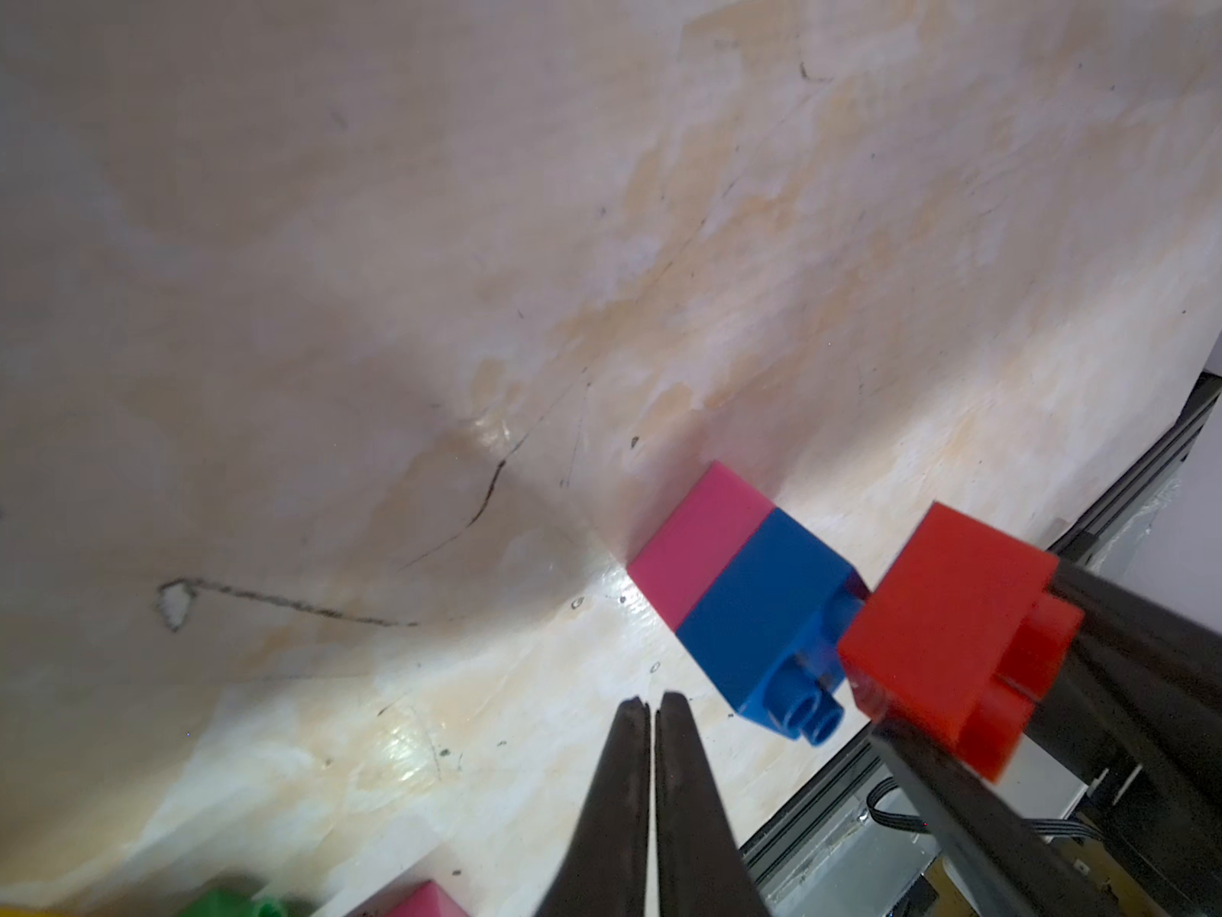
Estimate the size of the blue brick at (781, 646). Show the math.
True size ≈ 3.1 cm
Edges: (733, 707), (848, 563)
Size in the image = √((848 - 733)² + (707 - 563)²) = 184 px
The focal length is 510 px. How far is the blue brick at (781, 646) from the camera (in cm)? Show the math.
Distance from the camera = focal length · true size / size in the image = 510 · 3.1 / 184 = 8.6 cm
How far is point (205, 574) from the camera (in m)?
0.069
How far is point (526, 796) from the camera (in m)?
0.130
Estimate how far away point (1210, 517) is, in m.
0.487
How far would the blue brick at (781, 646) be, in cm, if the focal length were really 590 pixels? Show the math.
Distance from the camera = focal length · true size / size in the image = 590 · 3.1 / 184 = 9.9 cm
